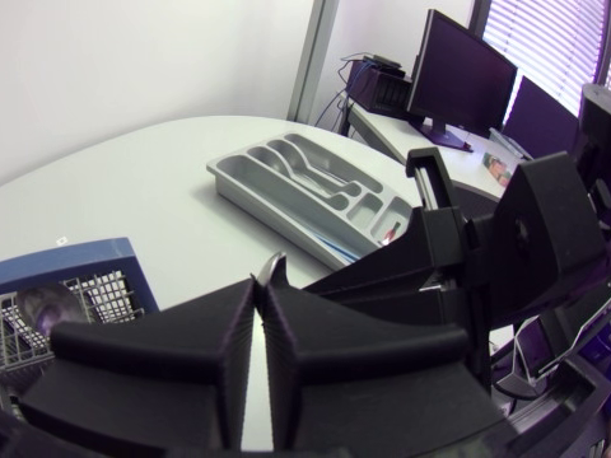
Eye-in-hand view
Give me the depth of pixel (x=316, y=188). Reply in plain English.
Pixel (x=316, y=188) sits 22.6 in from the camera.
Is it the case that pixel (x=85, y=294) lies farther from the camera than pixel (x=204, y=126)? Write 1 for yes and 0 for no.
0
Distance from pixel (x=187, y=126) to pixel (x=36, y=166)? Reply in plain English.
The segment joining pixel (x=36, y=166) and pixel (x=187, y=126) has a length of 16.5 in.
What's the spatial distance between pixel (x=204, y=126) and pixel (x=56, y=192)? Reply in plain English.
In the real scene, pixel (x=204, y=126) and pixel (x=56, y=192) are separated by 17.2 in, point to point.
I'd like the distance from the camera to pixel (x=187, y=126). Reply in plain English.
Measured from the camera, pixel (x=187, y=126) is 27.4 in away.
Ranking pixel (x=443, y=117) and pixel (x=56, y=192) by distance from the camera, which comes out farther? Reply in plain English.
In this photo, of pixel (x=443, y=117) and pixel (x=56, y=192), the more distant one is pixel (x=443, y=117).
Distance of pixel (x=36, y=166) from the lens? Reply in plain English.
The distance between the camera and pixel (x=36, y=166) comes out to 16.6 in.
